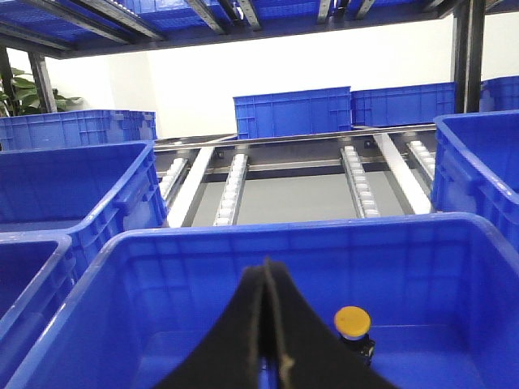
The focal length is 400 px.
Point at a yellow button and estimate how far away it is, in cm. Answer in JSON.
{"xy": [352, 320], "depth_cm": 43.6}
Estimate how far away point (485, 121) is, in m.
0.731
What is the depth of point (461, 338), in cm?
48.3
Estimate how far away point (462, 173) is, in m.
0.589
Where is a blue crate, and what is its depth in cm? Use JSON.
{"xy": [433, 277], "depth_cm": 47.8}
